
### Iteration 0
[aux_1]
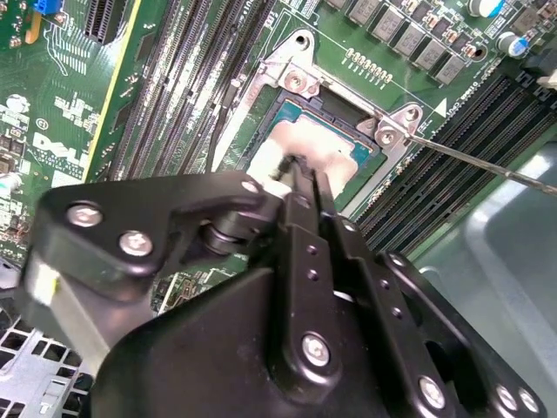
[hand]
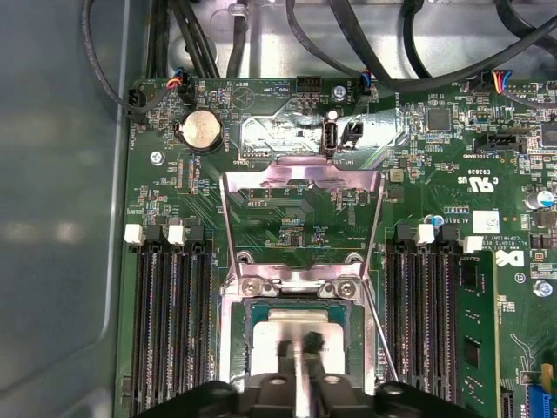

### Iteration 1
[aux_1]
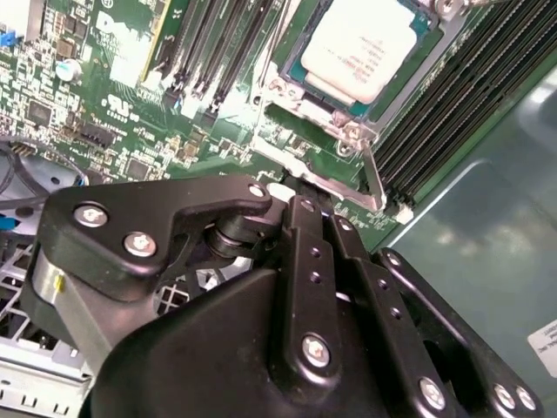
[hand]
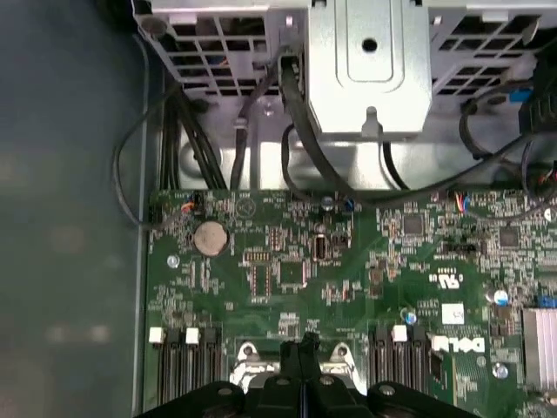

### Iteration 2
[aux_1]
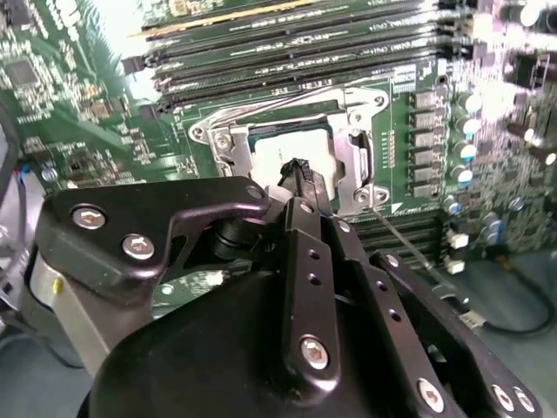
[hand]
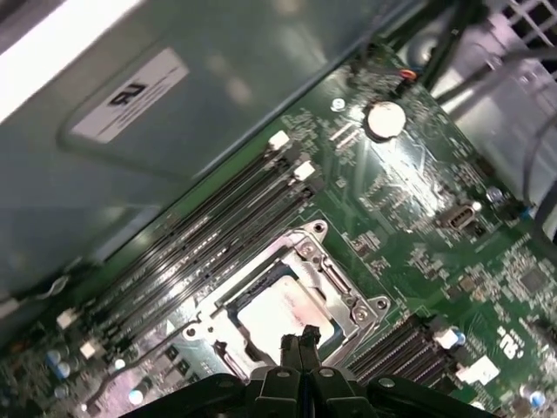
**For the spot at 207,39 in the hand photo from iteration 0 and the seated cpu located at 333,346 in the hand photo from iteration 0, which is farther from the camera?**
The spot at 207,39 in the hand photo from iteration 0.

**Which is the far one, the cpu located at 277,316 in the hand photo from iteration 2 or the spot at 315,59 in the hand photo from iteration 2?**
The cpu located at 277,316 in the hand photo from iteration 2.

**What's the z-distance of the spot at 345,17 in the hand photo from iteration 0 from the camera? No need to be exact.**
129 mm.

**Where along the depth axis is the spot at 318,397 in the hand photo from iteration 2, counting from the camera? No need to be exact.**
100 mm.

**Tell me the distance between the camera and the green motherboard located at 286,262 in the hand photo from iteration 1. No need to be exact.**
211 mm.

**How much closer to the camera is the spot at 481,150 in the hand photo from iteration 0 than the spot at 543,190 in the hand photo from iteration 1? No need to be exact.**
28 mm.

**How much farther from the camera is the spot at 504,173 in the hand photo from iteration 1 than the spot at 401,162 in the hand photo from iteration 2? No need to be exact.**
30 mm.

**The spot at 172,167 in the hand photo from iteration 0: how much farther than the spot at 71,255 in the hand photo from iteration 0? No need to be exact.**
40 mm.

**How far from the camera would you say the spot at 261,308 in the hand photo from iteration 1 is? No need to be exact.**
209 mm.

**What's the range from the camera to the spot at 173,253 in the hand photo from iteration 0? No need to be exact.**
168 mm.

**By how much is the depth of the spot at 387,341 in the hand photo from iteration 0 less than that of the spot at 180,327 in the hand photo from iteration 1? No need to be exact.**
40 mm.

